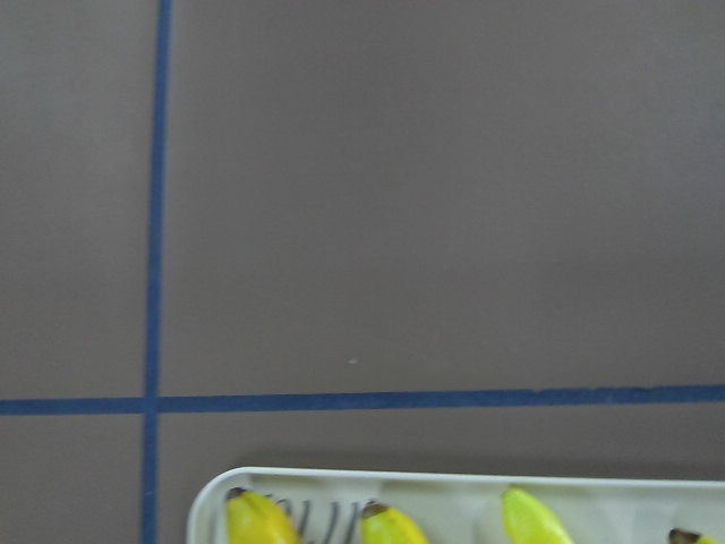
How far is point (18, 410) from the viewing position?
321 millimetres

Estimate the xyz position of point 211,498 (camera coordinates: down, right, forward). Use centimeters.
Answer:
(12.8, -8.7, 30.2)

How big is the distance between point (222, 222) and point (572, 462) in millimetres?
256

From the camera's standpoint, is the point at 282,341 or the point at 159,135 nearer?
the point at 282,341

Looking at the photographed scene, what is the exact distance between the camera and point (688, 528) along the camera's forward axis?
0.28 metres

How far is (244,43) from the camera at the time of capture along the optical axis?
0.37 m

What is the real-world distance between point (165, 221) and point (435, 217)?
0.573ft

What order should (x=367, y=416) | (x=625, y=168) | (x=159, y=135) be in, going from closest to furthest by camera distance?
(x=367, y=416) < (x=625, y=168) < (x=159, y=135)

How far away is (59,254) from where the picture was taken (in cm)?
34.2

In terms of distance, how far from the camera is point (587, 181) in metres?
0.34

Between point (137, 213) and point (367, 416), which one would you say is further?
point (137, 213)

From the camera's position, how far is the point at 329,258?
0.33m

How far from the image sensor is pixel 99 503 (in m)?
0.31

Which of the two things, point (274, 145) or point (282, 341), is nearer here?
point (282, 341)

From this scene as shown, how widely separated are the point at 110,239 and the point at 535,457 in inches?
11.59

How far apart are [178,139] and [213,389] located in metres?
0.17

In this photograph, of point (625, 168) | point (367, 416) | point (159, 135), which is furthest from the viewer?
point (159, 135)

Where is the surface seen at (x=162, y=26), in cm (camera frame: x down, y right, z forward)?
(-17.8, -14.4, 37.7)

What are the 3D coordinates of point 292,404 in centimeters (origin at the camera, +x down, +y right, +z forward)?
(7.7, -4.2, 31.4)

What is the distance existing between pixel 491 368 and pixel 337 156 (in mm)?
166

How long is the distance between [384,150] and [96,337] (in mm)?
218

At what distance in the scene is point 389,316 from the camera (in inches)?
12.69

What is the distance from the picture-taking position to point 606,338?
1.027ft
